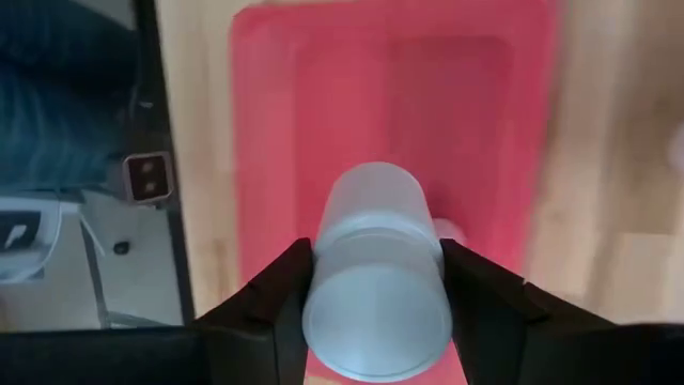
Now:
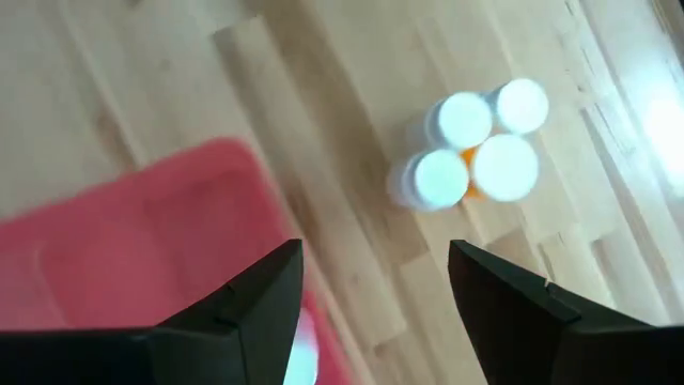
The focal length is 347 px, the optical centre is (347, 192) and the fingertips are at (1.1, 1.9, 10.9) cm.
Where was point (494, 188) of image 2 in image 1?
out of view
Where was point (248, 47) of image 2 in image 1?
out of view
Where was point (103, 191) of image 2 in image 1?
[361, 10]
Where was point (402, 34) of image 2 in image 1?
out of view
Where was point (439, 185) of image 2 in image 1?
out of view
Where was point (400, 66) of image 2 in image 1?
out of view
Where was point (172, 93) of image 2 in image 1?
out of view
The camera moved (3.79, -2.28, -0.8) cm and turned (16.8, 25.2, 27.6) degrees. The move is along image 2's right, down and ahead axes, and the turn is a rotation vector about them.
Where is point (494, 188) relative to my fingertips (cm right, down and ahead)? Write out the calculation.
Same point in image 1: out of view, so can't triangulate
Estimated depth ≈ 22.5 cm
Right of the camera = (x − centre x) × depth ÷ focal length = (494 − 347) × 22.5 ÷ 347 = 9.5 cm
Down from the camera = (y − centre y) × depth ÷ focal length = (188 − 192) × 22.5 ÷ 347 = -0.3 cm
Offset = (right, down, depth) − fingertips = (9.5, -0.3, 22.5) − (1.1, 1.9, 10.9) = (8.4, -2.2, 11.6) cm
Would closing now pinch that exact spot? no
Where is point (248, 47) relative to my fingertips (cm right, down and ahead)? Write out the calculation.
Same point in image 1: out of view, so can't triangulate
Estimated depth ≈ 27.1 cm
Right of the camera = (x − centre x) × depth ÷ focal length = (248 − 347) × 27.1 ÷ 347 = -7.7 cm
Down from the camera = (y − centre y) × depth ÷ focal length = (47 − 192) × 27.1 ÷ 347 = -11.3 cm
Offset = (right, down, depth) − fingertips = (-7.7, -11.3, 27.1) − (1.1, 1.9, 10.9) = (-8.8, -13.2, 16.2) cm
Would closing now pinch that exact spot? no
